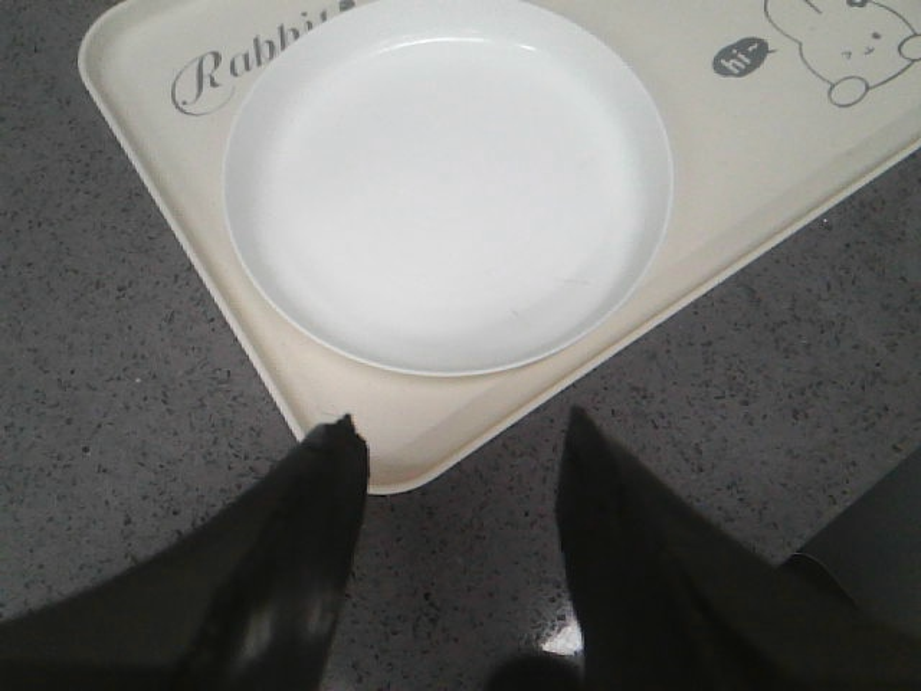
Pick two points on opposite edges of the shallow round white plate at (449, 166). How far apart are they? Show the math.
Actual span ≈ 18.4 cm
Opposite edges: (225, 187), (671, 187)
Span in the image = 671 − 225 = 446 px
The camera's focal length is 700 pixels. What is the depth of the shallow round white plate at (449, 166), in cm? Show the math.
Depth = focal length × actual span ÷ span in the image = 700 × 18.4 ÷ 446 = 28.9 cm
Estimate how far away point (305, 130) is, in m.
0.318
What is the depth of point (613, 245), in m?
0.297
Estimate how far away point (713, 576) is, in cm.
7.5
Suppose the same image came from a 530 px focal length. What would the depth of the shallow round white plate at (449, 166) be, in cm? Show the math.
Depth = focal length × actual span ÷ span in the image = 530 × 18.4 ÷ 446 = 21.9 cm
